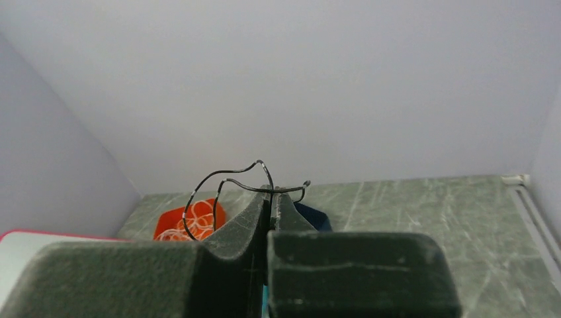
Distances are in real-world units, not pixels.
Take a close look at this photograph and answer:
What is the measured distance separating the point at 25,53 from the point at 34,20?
4.81 inches

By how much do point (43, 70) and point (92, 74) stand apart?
0.153 metres

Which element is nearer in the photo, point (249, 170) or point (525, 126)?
point (525, 126)

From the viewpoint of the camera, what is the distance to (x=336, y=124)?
701 mm

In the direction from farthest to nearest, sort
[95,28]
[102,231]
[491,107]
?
[102,231] > [95,28] > [491,107]

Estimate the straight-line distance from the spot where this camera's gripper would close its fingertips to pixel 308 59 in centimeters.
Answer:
51.6

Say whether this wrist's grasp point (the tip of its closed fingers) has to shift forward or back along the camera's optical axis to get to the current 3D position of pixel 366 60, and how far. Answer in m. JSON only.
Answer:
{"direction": "forward", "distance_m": 0.436}

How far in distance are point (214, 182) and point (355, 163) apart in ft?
1.488

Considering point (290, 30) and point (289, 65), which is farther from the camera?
point (289, 65)

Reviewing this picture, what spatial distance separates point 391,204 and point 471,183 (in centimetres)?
19.8

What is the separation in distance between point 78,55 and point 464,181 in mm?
1017

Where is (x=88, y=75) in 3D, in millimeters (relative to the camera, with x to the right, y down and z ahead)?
(-522, -217, 754)

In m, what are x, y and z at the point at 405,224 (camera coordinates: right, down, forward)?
(0.276, 0.155, 0.661)

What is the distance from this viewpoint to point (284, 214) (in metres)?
0.103

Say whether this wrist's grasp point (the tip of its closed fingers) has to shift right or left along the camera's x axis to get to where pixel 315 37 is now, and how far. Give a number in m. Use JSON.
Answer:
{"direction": "right", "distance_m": 0.067}

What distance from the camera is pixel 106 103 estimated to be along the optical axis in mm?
809

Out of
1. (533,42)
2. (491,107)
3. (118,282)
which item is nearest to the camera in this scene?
(118,282)

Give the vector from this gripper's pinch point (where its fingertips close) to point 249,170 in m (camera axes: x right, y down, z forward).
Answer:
(-0.102, 0.020, 0.715)

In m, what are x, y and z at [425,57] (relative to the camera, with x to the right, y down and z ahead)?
(0.273, -0.195, 0.558)

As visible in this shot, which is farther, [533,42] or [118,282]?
[533,42]

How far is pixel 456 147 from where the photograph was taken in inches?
26.46

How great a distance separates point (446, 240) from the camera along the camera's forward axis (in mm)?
606

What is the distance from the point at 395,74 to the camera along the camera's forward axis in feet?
1.944

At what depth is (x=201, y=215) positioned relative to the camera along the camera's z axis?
2.794 feet

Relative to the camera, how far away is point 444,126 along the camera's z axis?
64.5 centimetres

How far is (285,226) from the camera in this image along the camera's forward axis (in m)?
0.090

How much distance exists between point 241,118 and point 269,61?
0.181 meters
